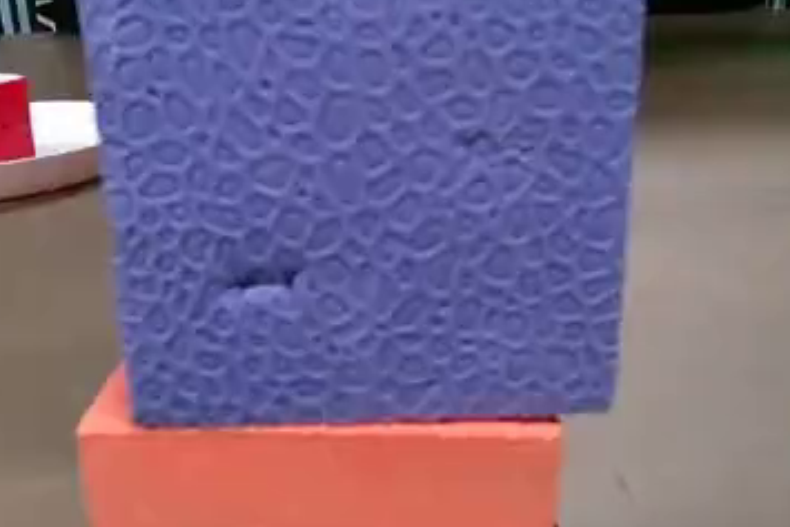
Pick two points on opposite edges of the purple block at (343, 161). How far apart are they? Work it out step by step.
Actual span ≈ 5.3 cm
Opposite edges: (103, 168), (628, 154)
Span in pixels = sqrt((628 - 103)^2 + (168 - 154)^2) = 525 px
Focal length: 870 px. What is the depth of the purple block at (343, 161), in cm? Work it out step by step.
Distance = focal length * actual span / span in pixels = 870 * 5.3 / 525 = 8.8 cm
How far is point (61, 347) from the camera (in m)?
0.275
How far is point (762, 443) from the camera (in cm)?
21.1
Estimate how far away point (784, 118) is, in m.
0.569
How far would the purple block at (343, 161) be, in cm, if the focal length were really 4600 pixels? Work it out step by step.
Distance = focal length * actual span / span in pixels = 4600 * 5.3 / 525 = 46.4 cm
